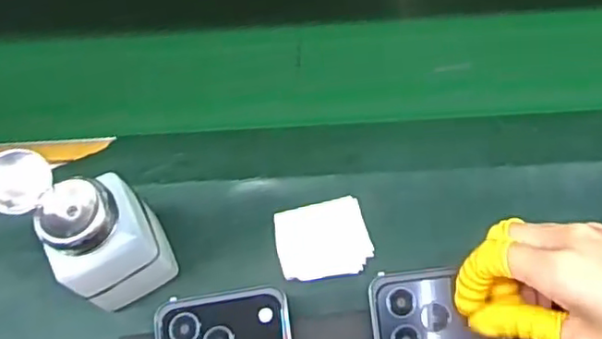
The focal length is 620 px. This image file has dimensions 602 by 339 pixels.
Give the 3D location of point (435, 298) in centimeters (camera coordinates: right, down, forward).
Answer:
(7.6, 7.2, 35.4)

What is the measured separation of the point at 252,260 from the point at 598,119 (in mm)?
268

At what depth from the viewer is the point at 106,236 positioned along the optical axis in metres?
0.354

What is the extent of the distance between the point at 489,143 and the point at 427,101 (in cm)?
6.2

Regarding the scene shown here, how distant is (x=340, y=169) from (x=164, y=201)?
0.124 meters

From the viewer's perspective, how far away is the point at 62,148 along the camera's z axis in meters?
0.464

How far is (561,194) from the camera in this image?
411 millimetres

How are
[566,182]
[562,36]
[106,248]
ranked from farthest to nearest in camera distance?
[562,36] > [566,182] > [106,248]

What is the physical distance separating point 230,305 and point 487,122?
0.223 m

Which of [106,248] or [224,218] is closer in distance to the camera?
[106,248]

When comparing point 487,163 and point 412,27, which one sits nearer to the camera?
point 487,163

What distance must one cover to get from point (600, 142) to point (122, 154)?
0.344m

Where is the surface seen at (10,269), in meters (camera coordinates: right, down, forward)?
(-0.194, 0.066, 0.440)

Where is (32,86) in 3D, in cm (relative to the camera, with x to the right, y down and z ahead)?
(-21.3, -6.7, 50.7)

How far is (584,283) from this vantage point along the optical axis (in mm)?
284

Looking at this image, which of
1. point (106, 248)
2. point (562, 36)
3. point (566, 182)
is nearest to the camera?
point (106, 248)

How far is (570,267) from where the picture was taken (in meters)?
0.286

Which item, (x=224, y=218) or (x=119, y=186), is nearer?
(x=119, y=186)

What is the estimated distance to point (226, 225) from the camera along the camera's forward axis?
434 millimetres

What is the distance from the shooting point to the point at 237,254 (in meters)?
0.425

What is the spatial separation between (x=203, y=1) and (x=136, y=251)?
0.315m

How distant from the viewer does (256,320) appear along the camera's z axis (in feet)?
1.187

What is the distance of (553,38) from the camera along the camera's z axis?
1.544 feet
